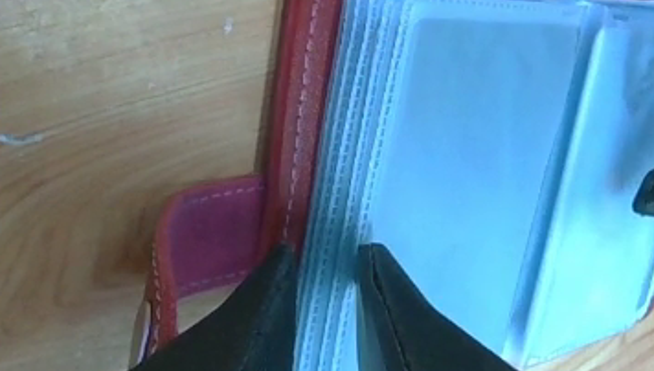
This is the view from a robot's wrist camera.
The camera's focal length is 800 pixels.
**How far is the surface at (129,219) from me, looking through this camera?
A. 0.261 meters B. 0.132 meters C. 0.514 meters D. 1.012 meters**
B. 0.132 meters

**Of the surface at (627,133) and the surface at (357,15), which has the smaller depth?
A. the surface at (357,15) B. the surface at (627,133)**
A. the surface at (357,15)

**What is the distance between the camera and the surface at (112,355)?
A. 0.140 meters B. 0.364 meters C. 0.587 meters D. 0.226 meters**
A. 0.140 meters

